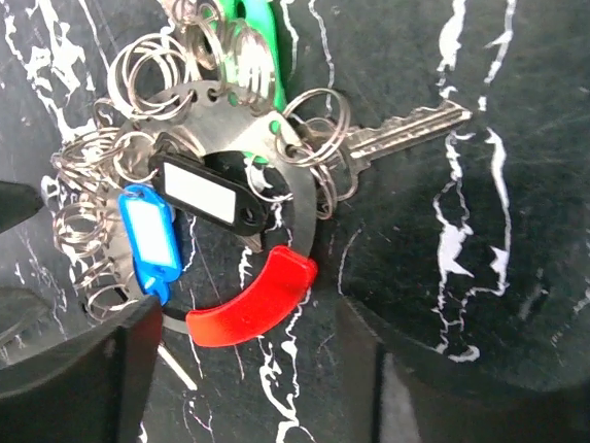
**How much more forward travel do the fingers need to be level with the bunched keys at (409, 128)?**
0.6 inches

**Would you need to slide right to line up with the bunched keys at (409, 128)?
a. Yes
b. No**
a. Yes

